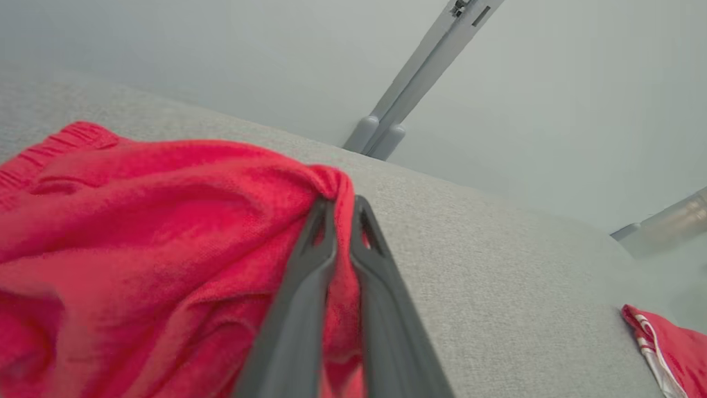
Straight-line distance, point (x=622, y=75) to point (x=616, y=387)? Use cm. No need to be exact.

58 centimeters

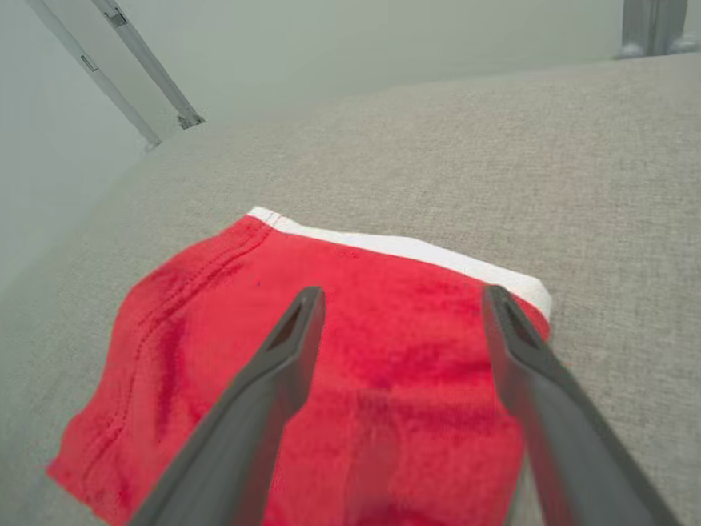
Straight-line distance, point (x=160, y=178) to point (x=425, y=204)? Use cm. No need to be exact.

34 centimeters

